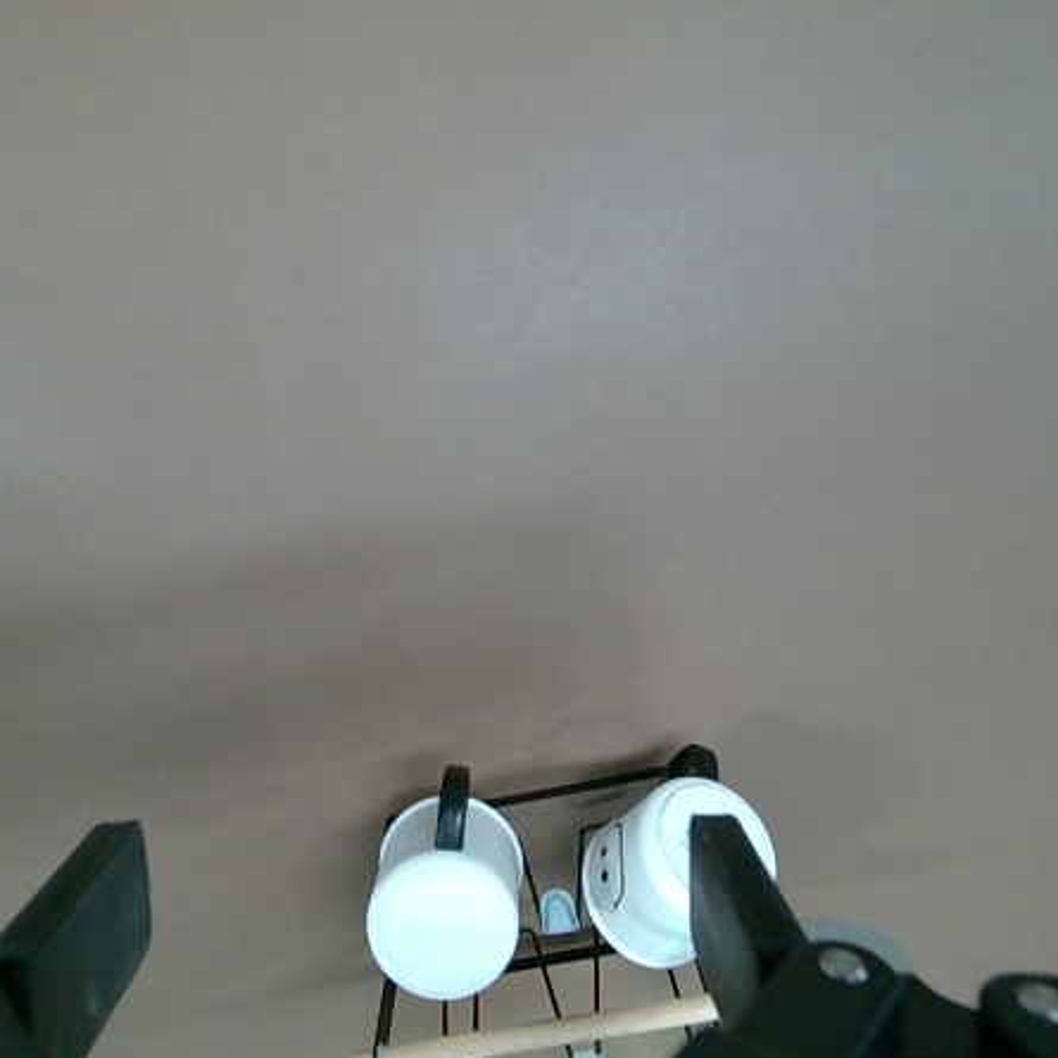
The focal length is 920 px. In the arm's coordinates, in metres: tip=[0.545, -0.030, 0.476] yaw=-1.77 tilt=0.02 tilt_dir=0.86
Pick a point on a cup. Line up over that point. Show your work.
Cup: pixel (441, 921)
Where the gripper would land: (474, 512)
Gap right in the picture ≈ -0.017 m
Gap up in the picture ≈ -0.217 m
Picture right, in the arm's axes = (cos(yaw), sin(yaw)) = (cos(-1.77), sin(-1.77)) = (-0.198, -0.980)
Picture up, in the arm's axes = (-sin(yaw), cos(yaw)) = (0.980, -0.198)
Move = gap right × picture right + gap up × picture up = -0.017 × (-0.198, -0.980) + (-0.217) × (0.980, -0.198) = (-0.209, 0.060) m
Target = tip + move = (0.545, -0.030) + (-0.209, 0.060) = (0.336, 0.030) m
Distance to move = √((-0.209)² + 0.060²) = 0.217 m
Lined up before moving (within 0.02 m)? 0.217 ≥ 0.02, so no
